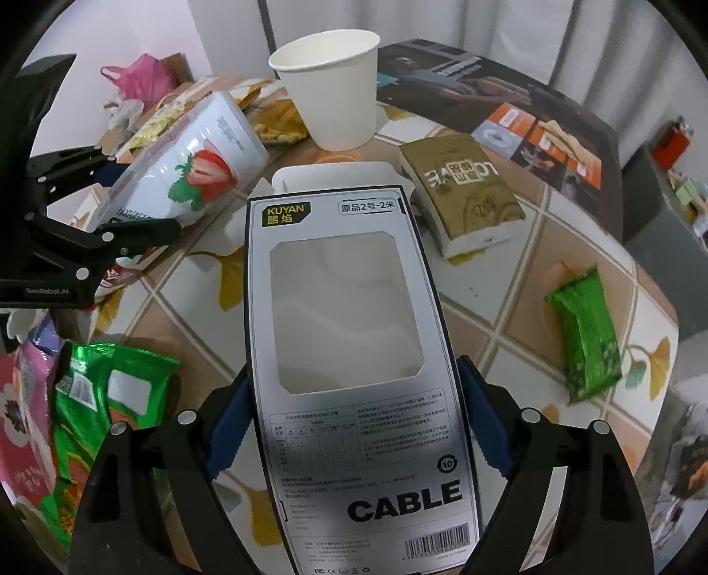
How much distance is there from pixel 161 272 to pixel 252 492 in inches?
6.48

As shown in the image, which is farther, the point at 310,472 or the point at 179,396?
the point at 179,396

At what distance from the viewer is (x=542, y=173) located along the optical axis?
9.79 inches

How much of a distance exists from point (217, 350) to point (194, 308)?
0.034 m

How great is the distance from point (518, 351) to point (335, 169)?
0.155m

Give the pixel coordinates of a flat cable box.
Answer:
[350, 336]

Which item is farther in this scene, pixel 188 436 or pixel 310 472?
pixel 310 472

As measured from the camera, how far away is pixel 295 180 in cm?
15.8

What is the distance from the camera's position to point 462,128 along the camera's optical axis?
285 millimetres

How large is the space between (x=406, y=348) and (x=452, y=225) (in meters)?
0.070

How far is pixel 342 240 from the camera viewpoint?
0.401 feet

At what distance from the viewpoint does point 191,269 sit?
16.5 cm

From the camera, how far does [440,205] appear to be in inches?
5.42

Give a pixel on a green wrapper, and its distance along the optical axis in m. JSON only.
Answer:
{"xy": [584, 327], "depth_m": 0.112}

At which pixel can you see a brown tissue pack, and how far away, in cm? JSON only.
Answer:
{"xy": [465, 190], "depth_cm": 14.0}

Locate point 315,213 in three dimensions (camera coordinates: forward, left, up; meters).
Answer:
(0.126, 0.022, 0.037)

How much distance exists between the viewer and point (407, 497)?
0.080 meters

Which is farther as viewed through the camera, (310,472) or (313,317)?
(313,317)

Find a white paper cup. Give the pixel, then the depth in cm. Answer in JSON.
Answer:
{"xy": [334, 89], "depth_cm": 13.6}

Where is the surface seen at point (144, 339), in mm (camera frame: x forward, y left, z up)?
(147, 154, -35)

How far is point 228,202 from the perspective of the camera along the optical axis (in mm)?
185
